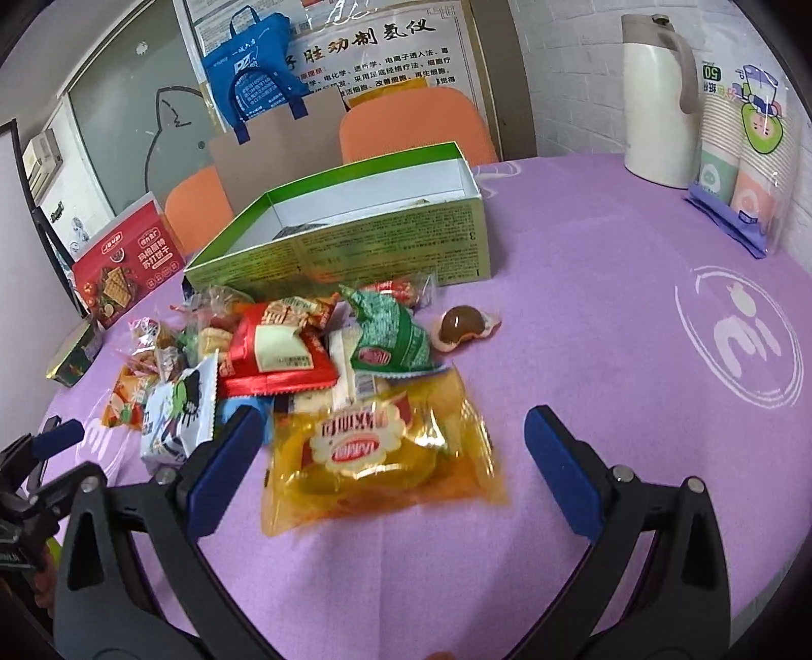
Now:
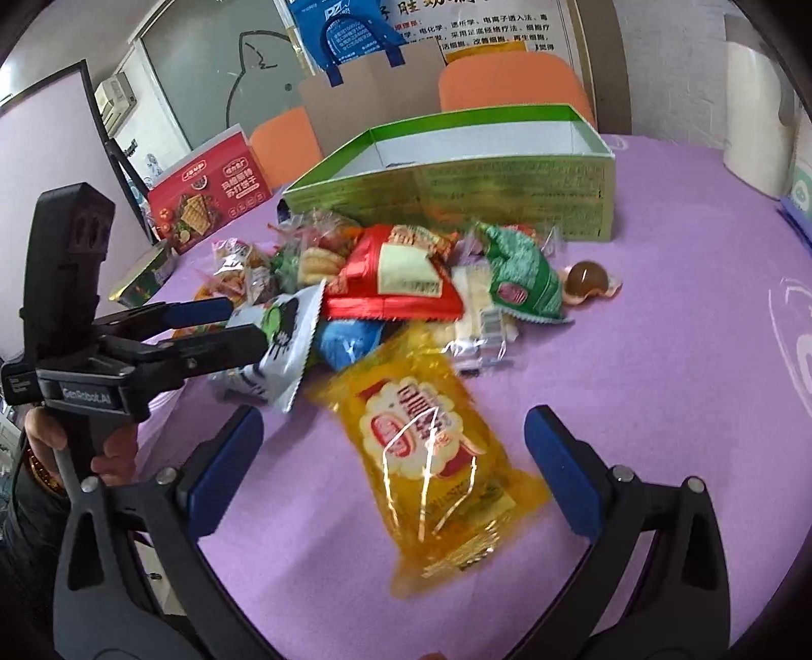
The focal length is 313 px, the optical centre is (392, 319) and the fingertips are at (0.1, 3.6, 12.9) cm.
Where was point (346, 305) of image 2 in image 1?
[236, 384]
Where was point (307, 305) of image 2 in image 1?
[207, 377]
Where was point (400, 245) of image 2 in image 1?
[271, 325]
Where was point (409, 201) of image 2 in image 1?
[293, 270]
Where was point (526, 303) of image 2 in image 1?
[391, 362]
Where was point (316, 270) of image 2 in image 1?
[213, 348]
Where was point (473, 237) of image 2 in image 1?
[347, 300]
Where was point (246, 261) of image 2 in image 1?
[157, 341]
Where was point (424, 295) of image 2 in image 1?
[299, 369]
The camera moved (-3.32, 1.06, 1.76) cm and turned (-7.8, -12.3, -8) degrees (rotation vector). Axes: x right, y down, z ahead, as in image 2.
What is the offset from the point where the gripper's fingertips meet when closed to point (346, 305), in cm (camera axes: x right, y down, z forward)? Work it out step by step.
Same point in image 1: (236, 384)
Lens distortion: too large to triangulate
Estimated depth: about 17.5 cm
Right of the camera = (x - centre x) * depth / focal length = (346 - 392) * 17.5 / 313 = -2.6 cm
Down from the camera = (y - centre y) * depth / focal length = (305 - 319) * 17.5 / 313 = -0.8 cm
Offset = (right, down, depth) - fingertips = (-2.6, -0.8, 17.5) - (0.1, 3.6, 12.9) = (-2.7, -4.4, 4.6) cm
Would the fingertips close on that exact spot? no
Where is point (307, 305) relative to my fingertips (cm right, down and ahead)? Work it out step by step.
Same point in image 1: (207, 377)
Lens distortion: too large to triangulate
Estimated depth: about 17.4 cm
Right of the camera = (x - centre x) * depth / focal length = (307 - 392) * 17.4 / 313 = -4.7 cm
Down from the camera = (y - centre y) * depth / focal length = (305 - 319) * 17.4 / 313 = -0.8 cm
Offset = (right, down, depth) - fingertips = (-4.7, -0.8, 17.4) - (0.1, 3.6, 12.9) = (-4.8, -4.4, 4.5) cm
Would the fingertips close on that exact spot? no
